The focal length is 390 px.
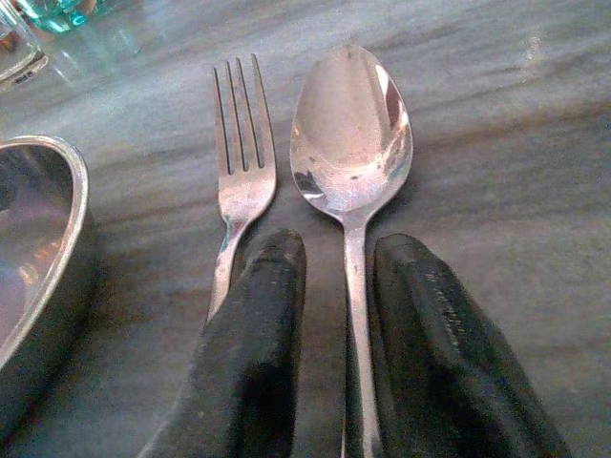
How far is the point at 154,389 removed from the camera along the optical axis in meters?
0.098

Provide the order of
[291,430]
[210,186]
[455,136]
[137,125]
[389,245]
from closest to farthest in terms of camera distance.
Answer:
[291,430] < [389,245] < [455,136] < [210,186] < [137,125]

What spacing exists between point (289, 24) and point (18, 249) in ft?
0.541

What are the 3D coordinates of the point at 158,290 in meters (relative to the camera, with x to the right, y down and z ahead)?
(-0.046, 0.021, 0.118)

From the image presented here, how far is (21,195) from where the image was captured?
5.70 inches

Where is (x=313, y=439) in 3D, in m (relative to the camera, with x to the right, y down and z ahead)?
(0.002, 0.045, 0.078)

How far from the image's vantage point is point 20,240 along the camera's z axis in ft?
0.470

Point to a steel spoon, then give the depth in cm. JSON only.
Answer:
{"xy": [351, 130], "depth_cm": 12.6}

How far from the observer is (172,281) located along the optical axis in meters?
0.118

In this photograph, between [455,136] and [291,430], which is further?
[455,136]

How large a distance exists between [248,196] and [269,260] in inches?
1.72

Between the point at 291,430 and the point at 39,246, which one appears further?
the point at 39,246

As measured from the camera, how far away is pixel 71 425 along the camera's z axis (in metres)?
0.099

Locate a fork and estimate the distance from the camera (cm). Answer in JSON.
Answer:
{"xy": [241, 134], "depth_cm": 15.3}

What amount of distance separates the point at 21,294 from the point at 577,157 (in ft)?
0.583

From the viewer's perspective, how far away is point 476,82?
0.132 m

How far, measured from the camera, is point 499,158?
4.33 inches

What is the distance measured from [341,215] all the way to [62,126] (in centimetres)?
18.8

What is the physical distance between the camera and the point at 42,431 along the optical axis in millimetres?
100
